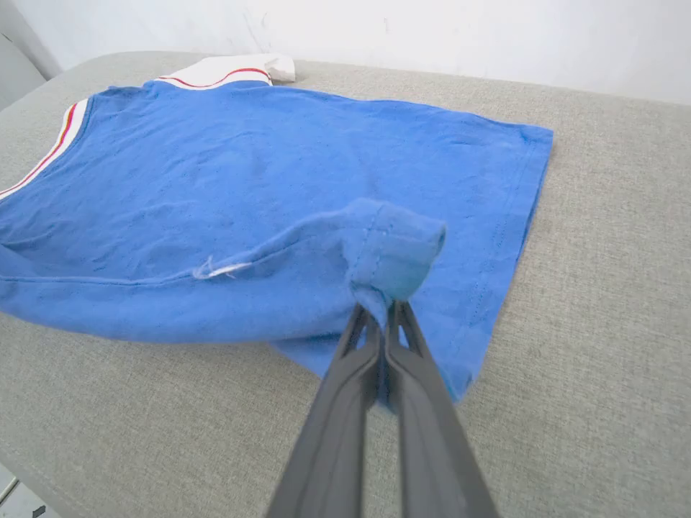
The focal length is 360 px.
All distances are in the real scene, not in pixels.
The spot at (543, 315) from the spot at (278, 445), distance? approx. 16.4 centimetres
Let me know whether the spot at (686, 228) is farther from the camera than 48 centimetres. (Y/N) N
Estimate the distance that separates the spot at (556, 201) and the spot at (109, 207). approx. 35.3 centimetres
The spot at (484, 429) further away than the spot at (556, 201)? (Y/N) N
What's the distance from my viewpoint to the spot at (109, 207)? approx. 31.1 centimetres
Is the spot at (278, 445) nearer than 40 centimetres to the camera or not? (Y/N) Y
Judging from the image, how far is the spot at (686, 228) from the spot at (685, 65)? approx. 32.5 centimetres
